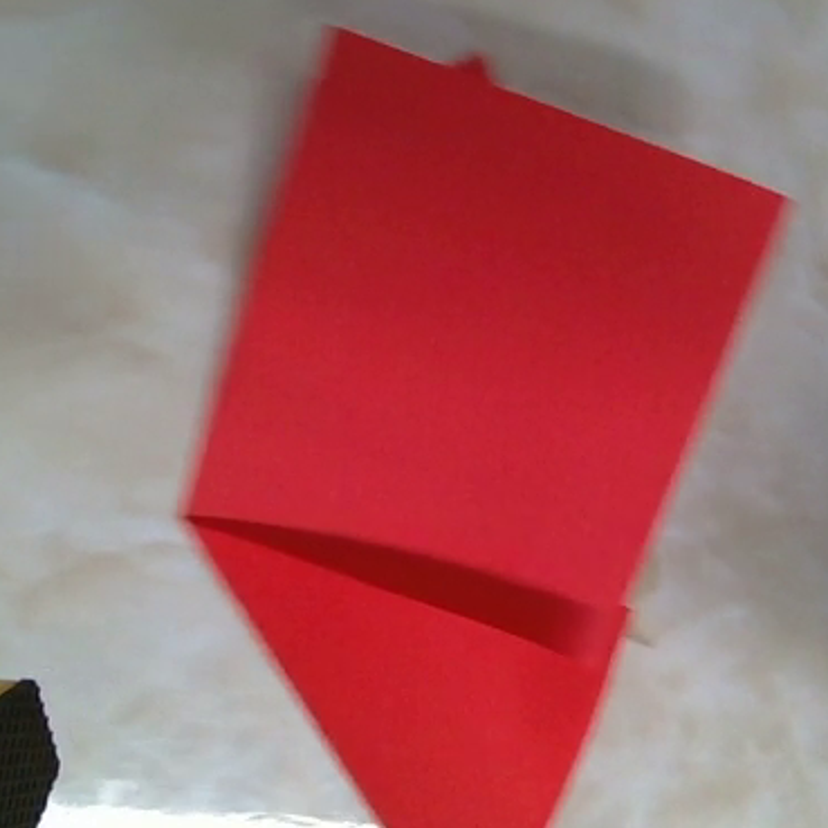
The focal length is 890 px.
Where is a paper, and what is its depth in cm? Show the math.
Position in the image: (465, 378)
Edge pixels: (325, 738), (560, 111)
Size in the image = √((560 − 325)² + (738 − 111)²) = 670 px
Physical size ≈ 14.2 cm
Depth = focal length × physical size ÷ size in the image = 890 × 14.2 ÷ 670 = 18.9 cm
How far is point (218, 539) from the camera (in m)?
0.183
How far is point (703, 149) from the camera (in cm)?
22.1
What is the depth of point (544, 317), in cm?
18.1
